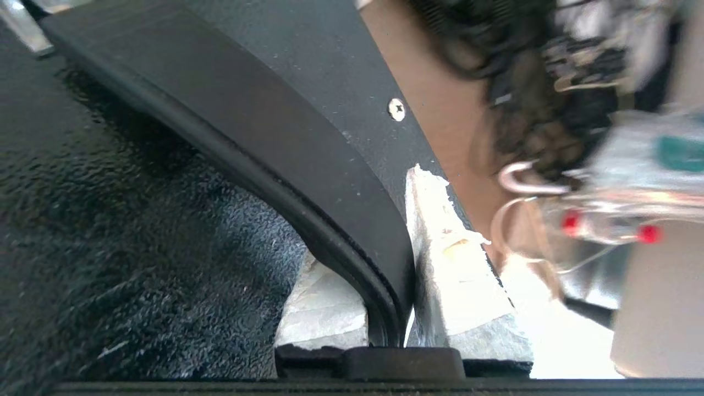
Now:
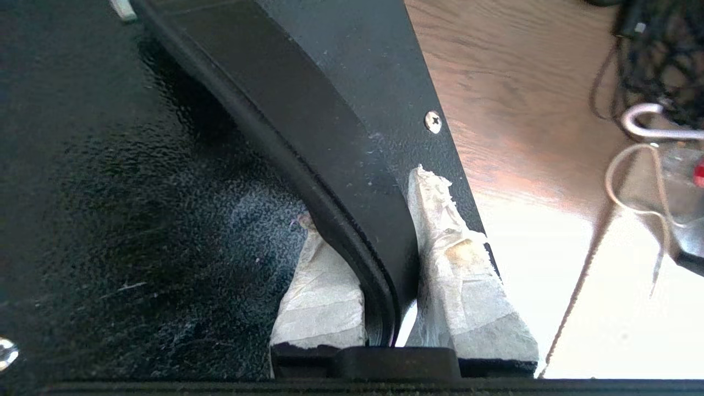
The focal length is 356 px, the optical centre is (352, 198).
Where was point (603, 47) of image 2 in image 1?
[475, 114]
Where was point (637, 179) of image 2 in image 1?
[521, 230]
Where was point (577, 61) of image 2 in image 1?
[457, 125]
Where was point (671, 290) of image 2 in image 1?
[565, 333]
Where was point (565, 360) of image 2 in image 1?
out of view
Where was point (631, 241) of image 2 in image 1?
[524, 288]
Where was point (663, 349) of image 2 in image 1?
hidden
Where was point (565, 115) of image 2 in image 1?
[451, 171]
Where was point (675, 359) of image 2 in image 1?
out of view
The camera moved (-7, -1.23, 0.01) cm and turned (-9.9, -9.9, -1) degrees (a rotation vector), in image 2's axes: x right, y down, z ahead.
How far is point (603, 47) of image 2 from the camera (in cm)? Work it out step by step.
In image 1: (475, 114)
Lens distortion: small
With the camera's turn undone = (475, 114) rotated by (9.9, 9.9, 1) degrees = (562, 38)
Parallax in x = 562 - 603 = -41 px
Pixels from centre = 562 - 352 = 210 px
Depth = (focal length × move right - pixels from centre × move ahead) / parallax = (356 × (-7) - 210 × 0.01) / (-41) = (-2492 - 2.1) / (-41) = -2494.1 / (-41) = 60.8 cm
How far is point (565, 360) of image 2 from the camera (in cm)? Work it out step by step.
In image 1: out of view, so can't triangulate
Depth by eye ≈ 75.8 cm
